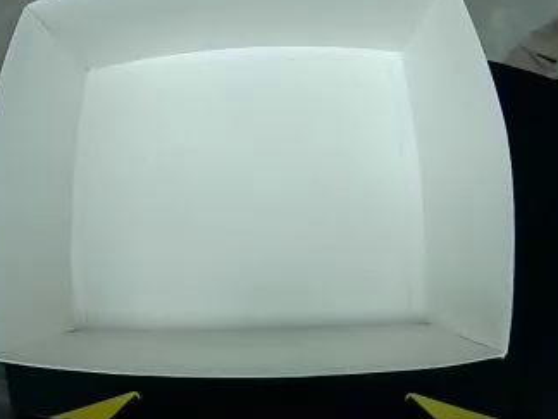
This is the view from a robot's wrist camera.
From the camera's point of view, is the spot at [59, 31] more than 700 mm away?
Nope
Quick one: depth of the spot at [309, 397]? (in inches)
13 in
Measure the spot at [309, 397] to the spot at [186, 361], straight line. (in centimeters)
16 cm
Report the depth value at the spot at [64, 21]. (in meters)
0.27 m
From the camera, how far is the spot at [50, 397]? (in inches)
12 in
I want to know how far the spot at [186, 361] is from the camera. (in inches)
9 in
